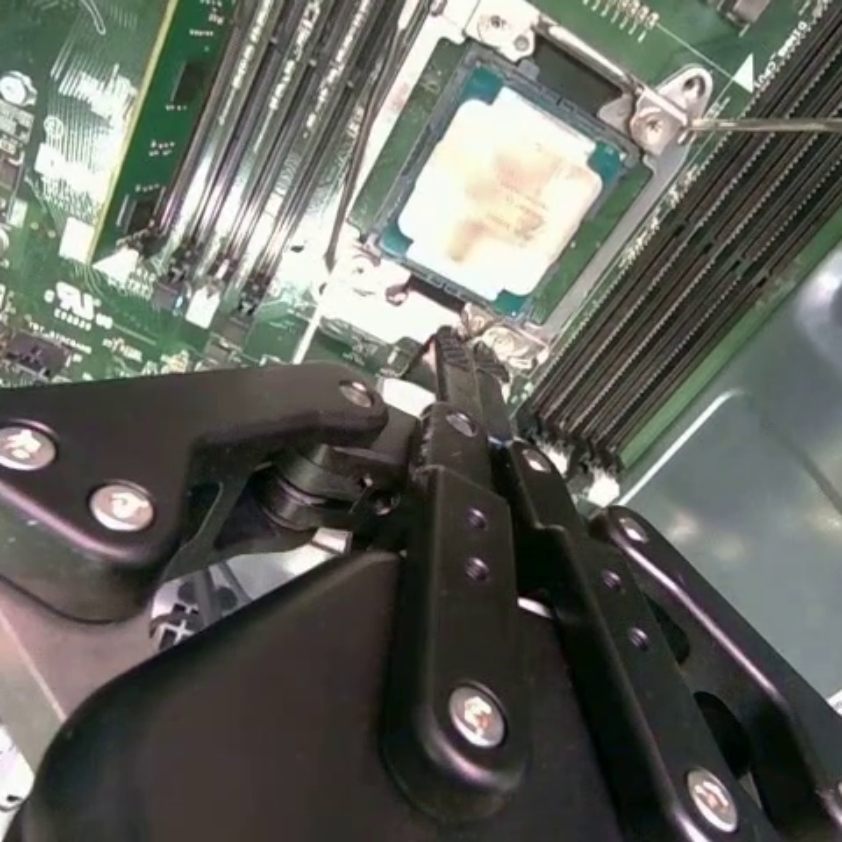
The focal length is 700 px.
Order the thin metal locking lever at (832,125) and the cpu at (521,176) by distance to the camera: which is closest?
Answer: The thin metal locking lever.
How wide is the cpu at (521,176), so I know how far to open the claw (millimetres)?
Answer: Close to 47 millimetres.
